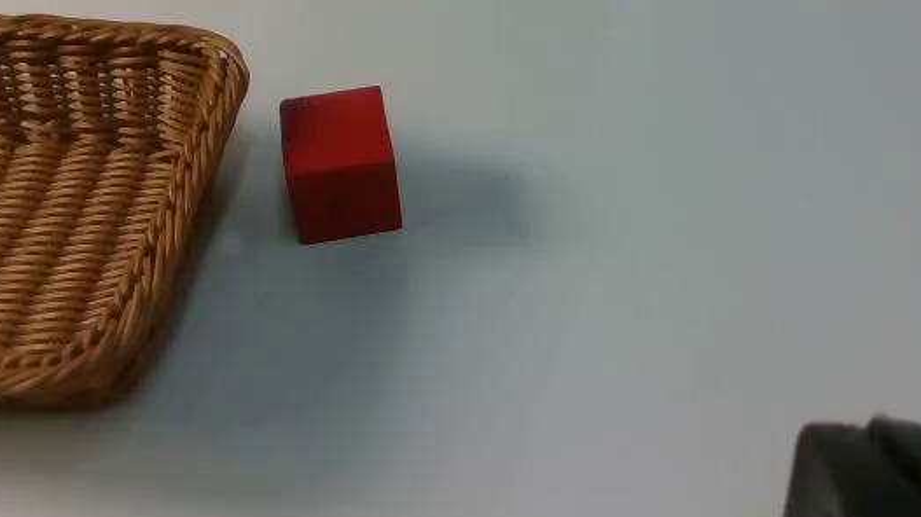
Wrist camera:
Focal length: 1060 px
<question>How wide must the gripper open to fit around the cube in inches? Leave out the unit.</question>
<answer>1.8</answer>
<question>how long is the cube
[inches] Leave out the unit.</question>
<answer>2.6</answer>
